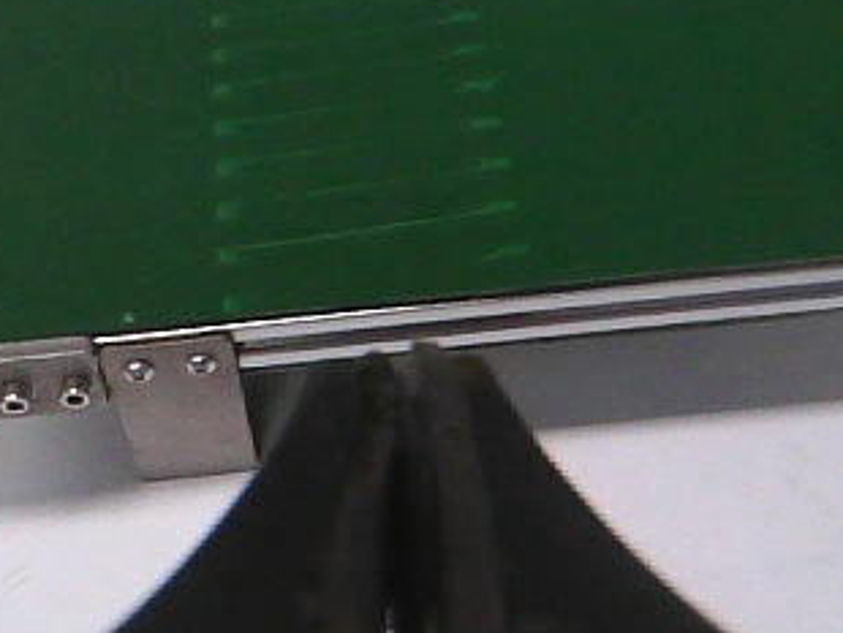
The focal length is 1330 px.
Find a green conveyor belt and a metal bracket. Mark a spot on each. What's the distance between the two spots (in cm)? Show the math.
Green conveyor belt: at (161, 134), depth ≈ 37.5 cm
Metal bracket: at (172, 389), depth ≈ 34.6 cm
Gap in the image plane ≈ 6.7 cm
Depth gap = 37.5 - 34.6 = 2.9 cm
Distance = sqrt(gap in the image plane^2 + depth gap^2) = sqrt(6.7^2 + 2.9^2) = 7.3 cm
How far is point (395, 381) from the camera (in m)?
0.114
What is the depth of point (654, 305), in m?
0.342
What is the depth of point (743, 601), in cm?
35.6
